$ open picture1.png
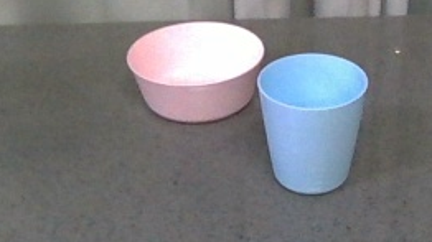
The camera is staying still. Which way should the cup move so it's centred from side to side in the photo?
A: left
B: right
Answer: A: left
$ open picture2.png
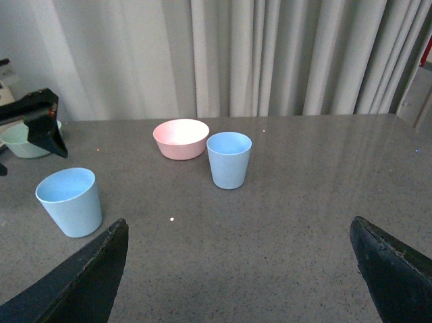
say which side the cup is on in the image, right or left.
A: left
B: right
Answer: A: left
